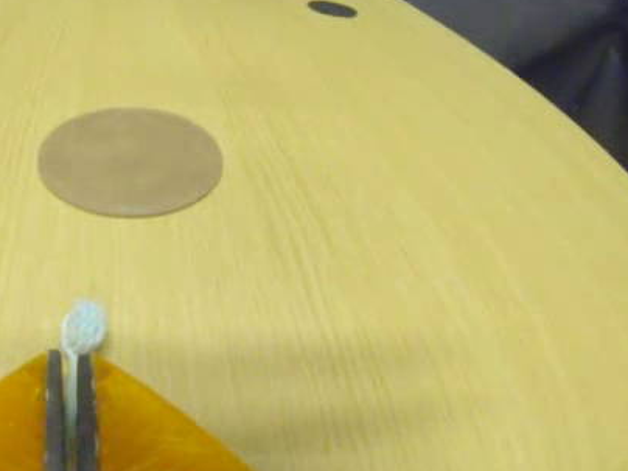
Is the surface at x=279, y=223 nearer to the point the photo was taken from than the surface at x=400, y=114? Answer yes or no.
yes
If I'm looking through this camera, how far away is the surface at x=307, y=373? Roughly is fine.
approximately 17 cm
Could you check which is nearer to the camera, the surface at x=451, y=148 or the surface at x=453, y=55?
the surface at x=451, y=148
What's the camera's distance to the surface at x=137, y=148? Roughly is fine.
approximately 24 cm
How much distance separates the camera from the surface at x=408, y=434? Roughly is fine.
approximately 16 cm
Tell me how far it is between the surface at x=279, y=223 and the surface at x=451, y=148. Roughly is fine.
approximately 15 cm
